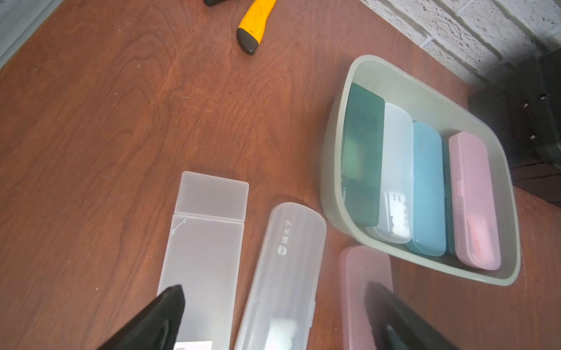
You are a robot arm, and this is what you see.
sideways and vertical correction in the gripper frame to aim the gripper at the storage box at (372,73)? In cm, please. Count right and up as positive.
15, 9

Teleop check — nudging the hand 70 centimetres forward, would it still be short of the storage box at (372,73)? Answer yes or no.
No

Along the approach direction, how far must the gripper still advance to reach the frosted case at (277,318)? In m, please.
0.06

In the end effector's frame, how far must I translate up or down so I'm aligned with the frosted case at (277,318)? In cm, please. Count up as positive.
-14

